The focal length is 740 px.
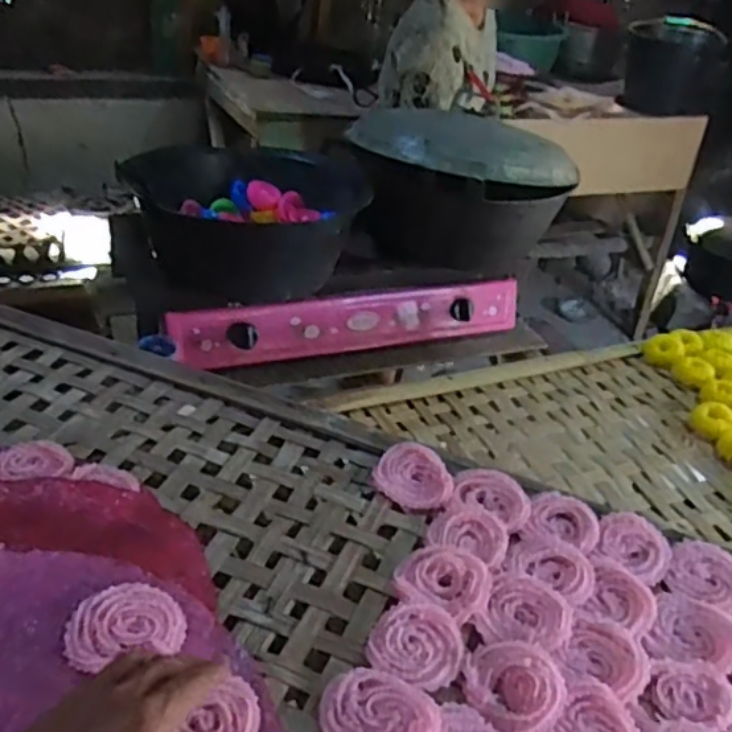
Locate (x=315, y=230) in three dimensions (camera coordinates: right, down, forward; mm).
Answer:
(-80, -213, 1165)

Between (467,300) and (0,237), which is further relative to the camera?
(0,237)

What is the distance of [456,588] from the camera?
596 millimetres

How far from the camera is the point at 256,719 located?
1.594ft

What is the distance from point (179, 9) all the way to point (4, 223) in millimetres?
752

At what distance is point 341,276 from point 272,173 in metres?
0.241

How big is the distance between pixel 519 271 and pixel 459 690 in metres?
0.992

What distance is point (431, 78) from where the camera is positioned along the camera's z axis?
1.498 m

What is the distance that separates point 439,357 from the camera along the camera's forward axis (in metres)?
1.394

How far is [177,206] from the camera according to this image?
127.1 cm

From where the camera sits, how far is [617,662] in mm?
555

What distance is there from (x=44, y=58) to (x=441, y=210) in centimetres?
137.5

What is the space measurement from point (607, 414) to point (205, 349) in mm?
642

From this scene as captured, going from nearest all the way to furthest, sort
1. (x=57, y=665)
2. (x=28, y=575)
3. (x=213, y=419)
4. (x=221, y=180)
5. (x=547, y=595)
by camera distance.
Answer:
1. (x=57, y=665)
2. (x=28, y=575)
3. (x=547, y=595)
4. (x=213, y=419)
5. (x=221, y=180)

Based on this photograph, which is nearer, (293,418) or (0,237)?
(293,418)

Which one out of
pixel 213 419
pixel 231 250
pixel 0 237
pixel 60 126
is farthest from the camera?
pixel 60 126

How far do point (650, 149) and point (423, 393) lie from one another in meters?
1.619

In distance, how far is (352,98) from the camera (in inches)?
75.68

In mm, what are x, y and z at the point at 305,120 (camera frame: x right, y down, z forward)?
(-140, -572, 1731)

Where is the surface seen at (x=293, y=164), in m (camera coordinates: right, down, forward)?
(-0.127, -0.354, 1.305)

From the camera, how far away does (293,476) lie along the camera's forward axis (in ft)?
2.325

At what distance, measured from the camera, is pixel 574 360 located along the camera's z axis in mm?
980

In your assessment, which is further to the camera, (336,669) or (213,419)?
(213,419)
